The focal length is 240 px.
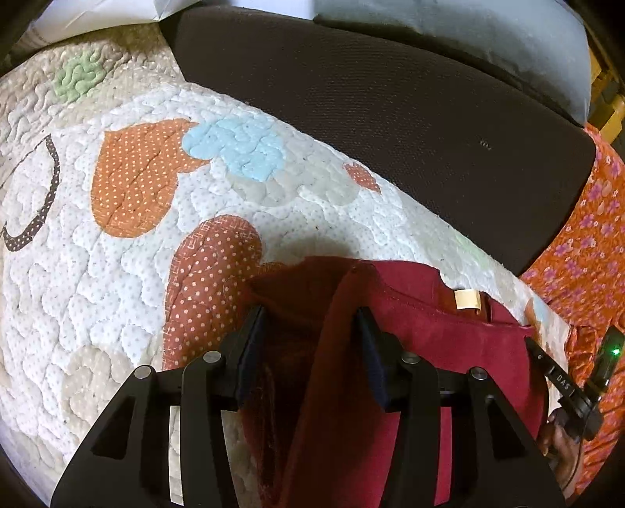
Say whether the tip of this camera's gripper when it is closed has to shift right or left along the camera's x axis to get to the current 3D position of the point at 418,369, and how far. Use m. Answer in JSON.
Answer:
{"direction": "right", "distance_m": 0.037}

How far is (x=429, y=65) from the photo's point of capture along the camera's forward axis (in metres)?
0.157

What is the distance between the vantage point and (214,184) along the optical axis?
0.148 m

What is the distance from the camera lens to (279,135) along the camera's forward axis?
20.2cm

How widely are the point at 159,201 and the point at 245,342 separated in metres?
0.105

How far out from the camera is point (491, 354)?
16.1 centimetres

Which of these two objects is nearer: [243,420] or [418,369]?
[418,369]

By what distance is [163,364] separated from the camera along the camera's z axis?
98 millimetres

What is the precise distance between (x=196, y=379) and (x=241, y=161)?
150 millimetres

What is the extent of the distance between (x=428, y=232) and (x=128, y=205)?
260 mm

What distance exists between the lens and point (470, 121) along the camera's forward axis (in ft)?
0.593

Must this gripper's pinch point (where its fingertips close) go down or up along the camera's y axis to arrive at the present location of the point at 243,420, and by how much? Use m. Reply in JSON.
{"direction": "down", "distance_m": 0.047}

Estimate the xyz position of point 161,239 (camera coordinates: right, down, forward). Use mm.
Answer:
(-86, -10, 120)

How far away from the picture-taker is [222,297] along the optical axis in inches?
4.87

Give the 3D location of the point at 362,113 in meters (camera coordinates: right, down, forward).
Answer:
(0.054, -0.146, 0.213)

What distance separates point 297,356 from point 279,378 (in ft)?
0.048

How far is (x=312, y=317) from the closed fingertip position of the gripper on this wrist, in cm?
0.7

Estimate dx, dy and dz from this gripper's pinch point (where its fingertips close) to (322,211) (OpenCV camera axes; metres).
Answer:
(0.010, -0.067, 0.044)

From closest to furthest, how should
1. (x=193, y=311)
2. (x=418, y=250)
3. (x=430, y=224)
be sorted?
(x=193, y=311) < (x=418, y=250) < (x=430, y=224)

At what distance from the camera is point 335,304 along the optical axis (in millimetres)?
115

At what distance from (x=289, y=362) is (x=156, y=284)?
0.266ft

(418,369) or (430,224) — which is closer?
(418,369)

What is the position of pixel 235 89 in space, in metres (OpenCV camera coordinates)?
(-0.084, -0.189, 0.215)

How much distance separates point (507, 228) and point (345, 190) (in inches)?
9.92

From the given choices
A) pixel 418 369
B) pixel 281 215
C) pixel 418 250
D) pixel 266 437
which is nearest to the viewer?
pixel 418 369

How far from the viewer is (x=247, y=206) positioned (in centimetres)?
15.1

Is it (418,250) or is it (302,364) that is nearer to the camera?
(302,364)
